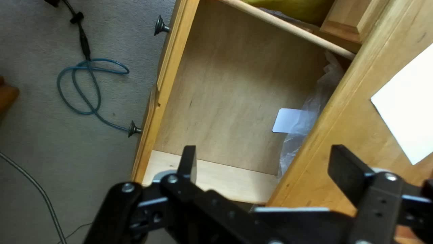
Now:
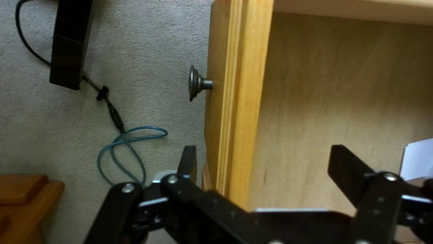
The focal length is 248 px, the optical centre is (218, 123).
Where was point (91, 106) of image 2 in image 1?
[63, 26]
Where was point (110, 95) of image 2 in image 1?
[84, 22]
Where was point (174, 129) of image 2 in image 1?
[135, 71]
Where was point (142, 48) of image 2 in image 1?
out of view
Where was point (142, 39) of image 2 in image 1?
out of view
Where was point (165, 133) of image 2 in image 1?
[126, 71]
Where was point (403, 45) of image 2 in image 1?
[289, 45]
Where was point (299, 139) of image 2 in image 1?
[216, 85]
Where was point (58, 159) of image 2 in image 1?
[18, 66]
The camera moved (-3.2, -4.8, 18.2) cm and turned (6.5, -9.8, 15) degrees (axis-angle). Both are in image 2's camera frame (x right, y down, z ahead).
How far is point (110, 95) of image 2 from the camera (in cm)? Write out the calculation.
In image 1: (84, 22)
Lens distortion: small
With the camera's turn undone = (84, 22) rotated by (-6.5, 9.8, -15) degrees = (122, 88)
Parallax in x = 122 − 110 = 12 px
Pixels from centre = 122 − 218 = -96 px
Depth = (focal length × move right − pixels from centre × move ahead) / parallax = (248 × (-3.2) − (-96) × 18.2) / 12 = (-793.6 − (-1747.2)) / 12 = 953.6 / 12 = 79.5 cm
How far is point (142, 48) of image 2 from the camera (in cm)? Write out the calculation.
In image 1: out of view, so can't triangulate
Depth by eye ≈ 76.5 cm
